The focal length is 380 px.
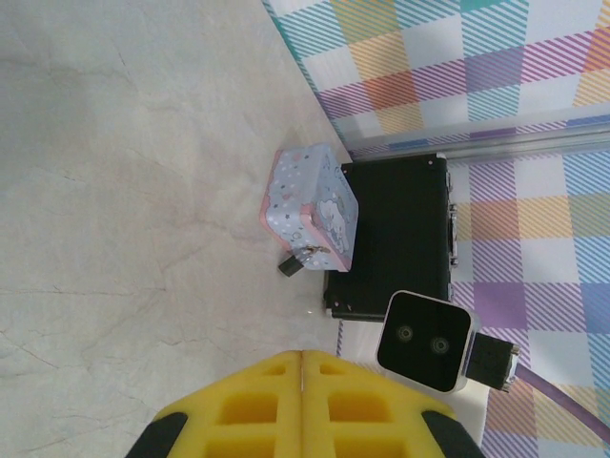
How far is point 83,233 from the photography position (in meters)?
0.273

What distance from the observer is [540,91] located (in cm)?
66.8

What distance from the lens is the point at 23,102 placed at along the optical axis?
0.240 meters

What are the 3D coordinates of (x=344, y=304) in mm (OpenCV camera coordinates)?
(78, 130, 652)

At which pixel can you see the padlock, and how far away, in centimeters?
(289, 265), 53.8 centimeters

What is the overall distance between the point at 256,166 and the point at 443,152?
0.525m

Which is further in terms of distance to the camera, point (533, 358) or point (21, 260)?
point (533, 358)

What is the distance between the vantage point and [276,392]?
0.226ft

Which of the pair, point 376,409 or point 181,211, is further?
point 181,211

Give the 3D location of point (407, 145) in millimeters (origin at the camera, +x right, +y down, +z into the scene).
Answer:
(253, -199, 876)

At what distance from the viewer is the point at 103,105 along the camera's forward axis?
0.292m

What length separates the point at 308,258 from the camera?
550 mm

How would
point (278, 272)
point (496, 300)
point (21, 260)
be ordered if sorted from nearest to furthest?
point (21, 260)
point (278, 272)
point (496, 300)

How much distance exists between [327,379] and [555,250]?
31.20 inches

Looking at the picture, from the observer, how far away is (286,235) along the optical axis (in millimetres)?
517

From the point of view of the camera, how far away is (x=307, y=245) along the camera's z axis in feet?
1.748

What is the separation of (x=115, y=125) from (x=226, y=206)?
0.513 ft

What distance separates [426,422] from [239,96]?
0.461 m

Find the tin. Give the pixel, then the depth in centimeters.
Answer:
(309, 203), 46.9 centimeters
